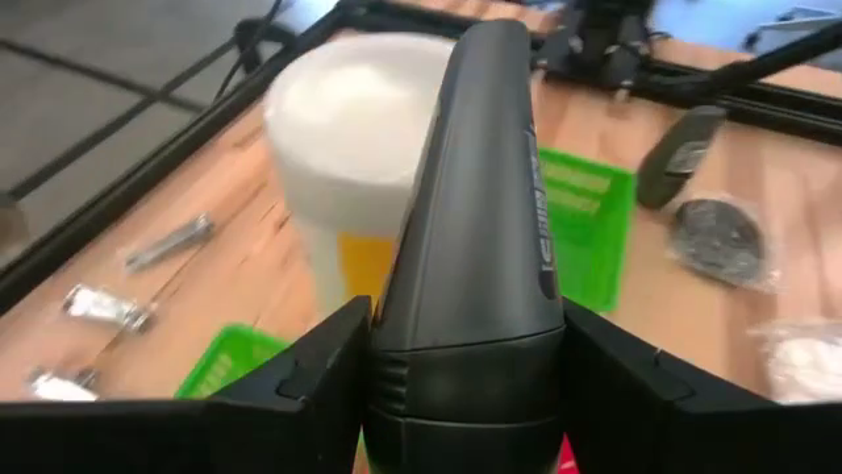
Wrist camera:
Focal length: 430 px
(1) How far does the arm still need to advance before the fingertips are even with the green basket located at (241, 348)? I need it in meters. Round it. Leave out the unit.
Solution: 0.14
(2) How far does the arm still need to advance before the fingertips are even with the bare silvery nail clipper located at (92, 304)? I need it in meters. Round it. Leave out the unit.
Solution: 0.20
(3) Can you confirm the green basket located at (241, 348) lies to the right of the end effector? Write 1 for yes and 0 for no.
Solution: 0
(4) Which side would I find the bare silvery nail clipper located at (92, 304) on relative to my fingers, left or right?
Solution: left
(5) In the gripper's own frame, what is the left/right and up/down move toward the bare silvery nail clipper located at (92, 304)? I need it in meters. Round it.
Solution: left by 0.28, down by 0.11
